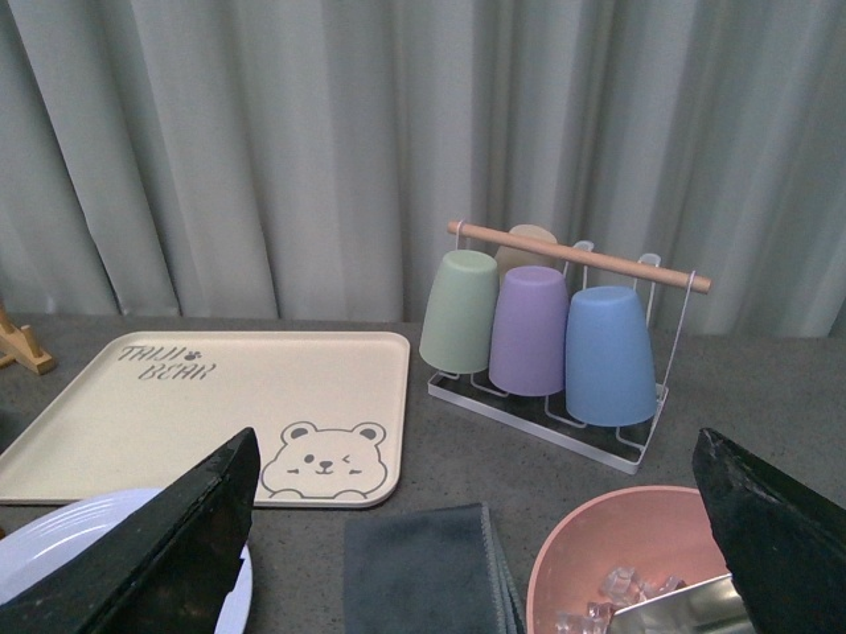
If this photo were rotated a quarter turn anticlockwise, which part would the plate at (48, 542) end up in, top or bottom?
=> bottom
Turning the camera which way, left or right, would fail to move the plate at (48, 542) toward the centre of the frame?
=> right
